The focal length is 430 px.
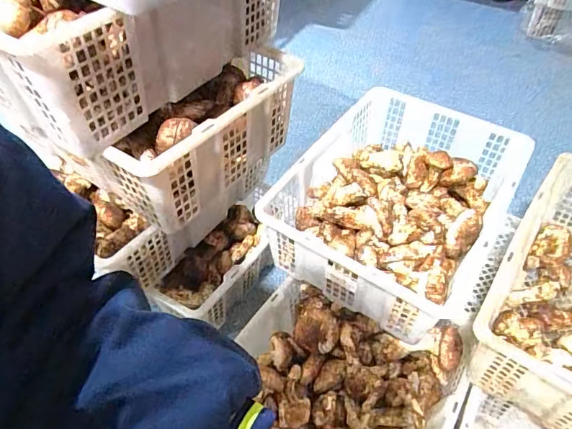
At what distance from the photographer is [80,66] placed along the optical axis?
46.3 cm

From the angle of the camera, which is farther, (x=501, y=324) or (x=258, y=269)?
(x=258, y=269)

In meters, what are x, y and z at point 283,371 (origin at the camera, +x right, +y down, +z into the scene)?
(-0.004, 0.272, 0.740)

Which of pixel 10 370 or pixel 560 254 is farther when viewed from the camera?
pixel 560 254

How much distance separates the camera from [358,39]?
175.0cm

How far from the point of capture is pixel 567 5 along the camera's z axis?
160.2 centimetres

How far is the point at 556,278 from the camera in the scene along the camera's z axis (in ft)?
2.416

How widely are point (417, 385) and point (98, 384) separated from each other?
62.7 centimetres

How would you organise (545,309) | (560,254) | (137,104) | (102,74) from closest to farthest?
(102,74), (137,104), (545,309), (560,254)

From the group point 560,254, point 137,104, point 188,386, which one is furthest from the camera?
point 560,254

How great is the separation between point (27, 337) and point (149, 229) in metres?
0.387

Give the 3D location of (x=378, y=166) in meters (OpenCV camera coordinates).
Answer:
(0.186, -0.096, 0.859)

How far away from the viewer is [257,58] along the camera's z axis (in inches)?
29.50

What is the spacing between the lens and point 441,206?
31.40 inches

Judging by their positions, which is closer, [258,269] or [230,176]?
[230,176]

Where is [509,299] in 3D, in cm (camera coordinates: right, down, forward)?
(39.5, 15.1, 75.5)

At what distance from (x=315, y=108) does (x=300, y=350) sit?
895 mm

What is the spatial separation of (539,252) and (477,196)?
0.501ft

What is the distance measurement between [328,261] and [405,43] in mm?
1372

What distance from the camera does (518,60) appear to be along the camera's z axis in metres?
1.672

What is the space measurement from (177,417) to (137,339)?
0.195 feet

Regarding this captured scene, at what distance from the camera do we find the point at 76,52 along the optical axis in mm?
447

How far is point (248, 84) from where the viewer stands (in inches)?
26.67
